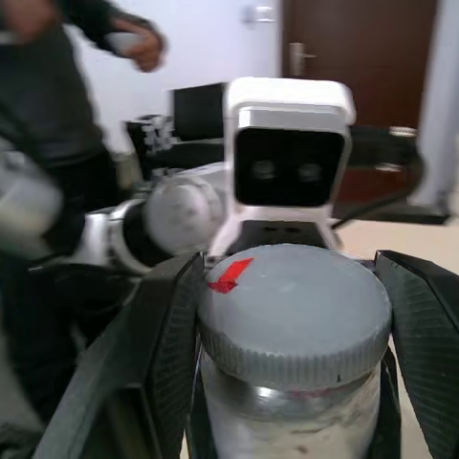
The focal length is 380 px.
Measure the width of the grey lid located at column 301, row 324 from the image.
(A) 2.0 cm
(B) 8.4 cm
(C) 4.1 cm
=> C
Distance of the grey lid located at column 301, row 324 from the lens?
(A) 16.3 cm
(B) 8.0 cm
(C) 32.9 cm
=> B
